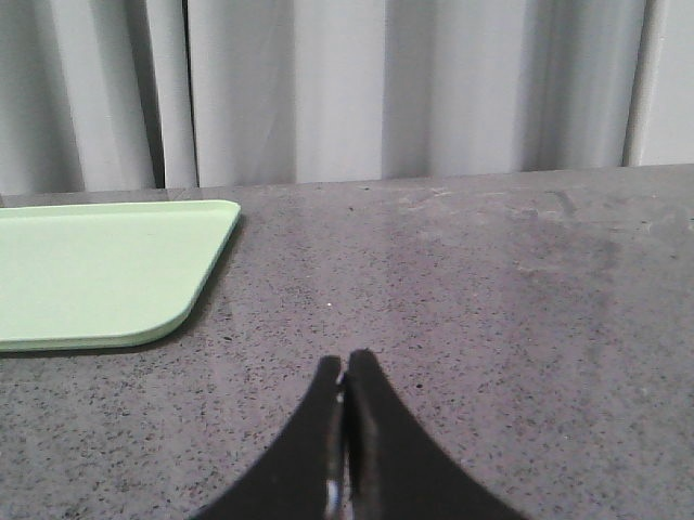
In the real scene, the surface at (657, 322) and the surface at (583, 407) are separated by 4.2 inches, point to point.
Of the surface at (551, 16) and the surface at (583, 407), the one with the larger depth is the surface at (551, 16).
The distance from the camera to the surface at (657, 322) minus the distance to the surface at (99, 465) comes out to 3.5 inches.
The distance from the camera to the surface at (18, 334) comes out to 13.5 inches.
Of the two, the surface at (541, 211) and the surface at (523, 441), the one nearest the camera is the surface at (523, 441).
